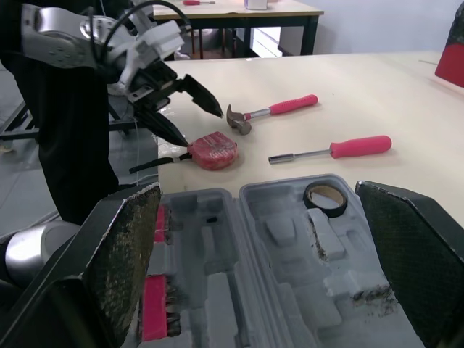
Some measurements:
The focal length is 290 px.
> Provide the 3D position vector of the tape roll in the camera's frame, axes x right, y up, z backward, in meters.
(0.097, -0.016, -0.307)
